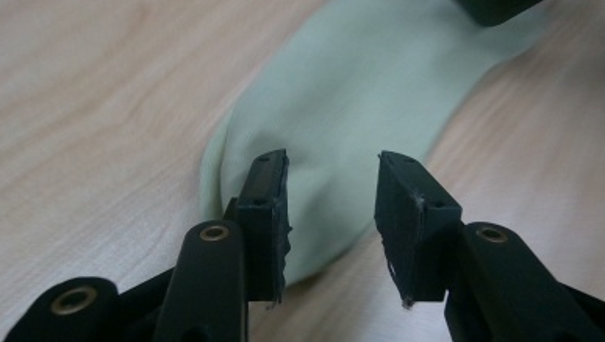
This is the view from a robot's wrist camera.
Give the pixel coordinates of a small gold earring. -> I can't tell, because I don't see any small gold earring.
the depth at the surface at column 196, row 183 (centimeters)? -> 13.4 cm from the camera.
Where in the image can you see the sock? -> column 361, row 81
How far into the scene is the surface at column 350, row 94, counting from the camera (centimeters)? -> Depth: 14.8 cm.
